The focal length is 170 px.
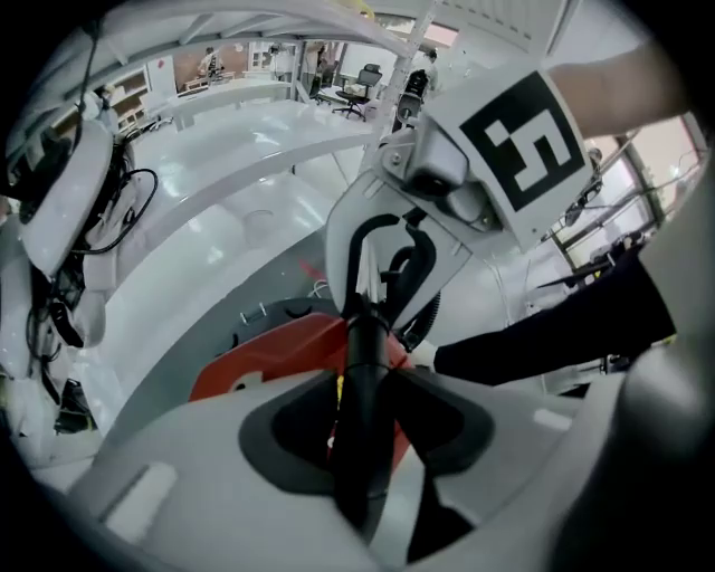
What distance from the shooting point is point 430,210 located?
9.8cm

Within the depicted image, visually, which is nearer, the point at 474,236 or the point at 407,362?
the point at 474,236

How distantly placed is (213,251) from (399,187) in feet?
2.97

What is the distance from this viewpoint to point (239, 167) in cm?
29.4

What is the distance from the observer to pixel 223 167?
282 millimetres

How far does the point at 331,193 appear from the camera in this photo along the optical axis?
40.42 inches

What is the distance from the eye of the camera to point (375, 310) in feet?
0.44

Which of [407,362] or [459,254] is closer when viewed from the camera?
[459,254]

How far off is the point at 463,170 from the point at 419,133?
0.091 ft

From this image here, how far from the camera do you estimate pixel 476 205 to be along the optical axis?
0.09 meters

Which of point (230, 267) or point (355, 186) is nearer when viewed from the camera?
point (355, 186)

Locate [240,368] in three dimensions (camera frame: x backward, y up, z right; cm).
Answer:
(-11.6, -6.9, -10.2)

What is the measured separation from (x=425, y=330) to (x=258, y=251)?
753 millimetres

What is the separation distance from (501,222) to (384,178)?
8.5 centimetres

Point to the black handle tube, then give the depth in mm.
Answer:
(360, 370), 101 mm

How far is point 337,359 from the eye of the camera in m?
0.15

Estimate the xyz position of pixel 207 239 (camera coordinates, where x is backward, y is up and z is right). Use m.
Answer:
(-0.644, 0.232, -0.765)

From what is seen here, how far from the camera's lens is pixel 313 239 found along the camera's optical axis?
0.69 metres
